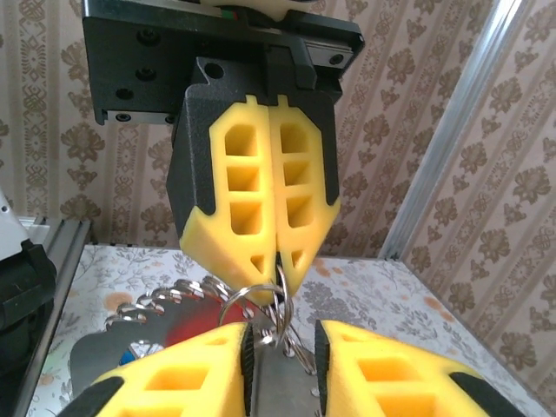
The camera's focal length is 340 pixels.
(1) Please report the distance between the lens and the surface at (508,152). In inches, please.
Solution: Its depth is about 26.4 inches.
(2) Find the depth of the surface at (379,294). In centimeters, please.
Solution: 69.9 centimeters from the camera.
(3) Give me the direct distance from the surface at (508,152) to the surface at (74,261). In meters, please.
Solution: Roughly 0.825 meters.
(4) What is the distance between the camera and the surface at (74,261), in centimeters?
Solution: Approximately 54.7 centimeters.
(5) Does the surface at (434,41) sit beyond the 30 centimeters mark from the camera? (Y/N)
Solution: Y
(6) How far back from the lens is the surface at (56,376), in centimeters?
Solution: Roughly 37.7 centimeters from the viewpoint.
